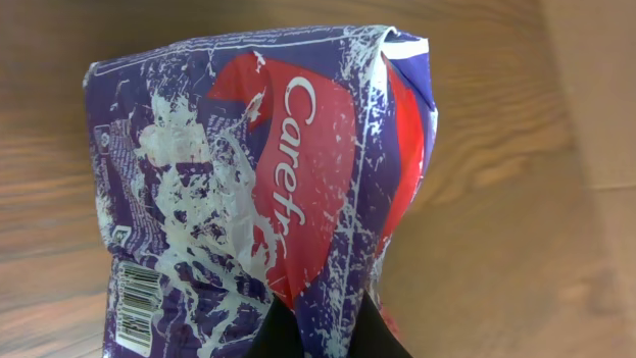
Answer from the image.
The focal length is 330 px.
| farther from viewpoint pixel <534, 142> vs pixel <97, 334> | pixel <534, 142> |
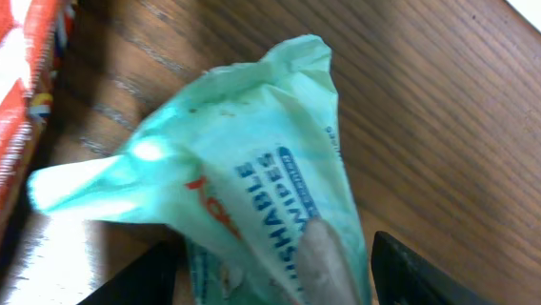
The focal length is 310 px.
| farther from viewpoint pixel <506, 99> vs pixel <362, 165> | pixel <506, 99> |
